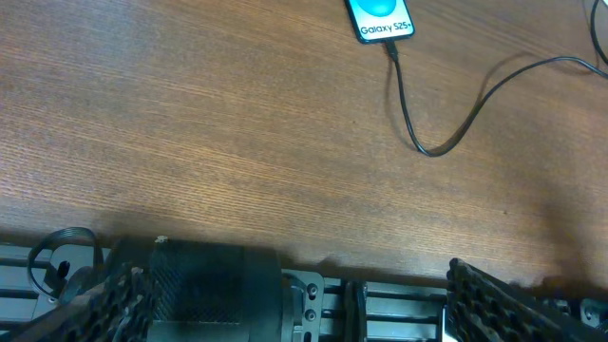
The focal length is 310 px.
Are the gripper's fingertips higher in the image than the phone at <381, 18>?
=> No.
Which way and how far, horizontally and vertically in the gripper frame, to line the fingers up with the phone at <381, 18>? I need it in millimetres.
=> Go 88mm to the right and 75mm up.
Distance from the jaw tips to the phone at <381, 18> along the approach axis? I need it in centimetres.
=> Estimated 32.6cm.
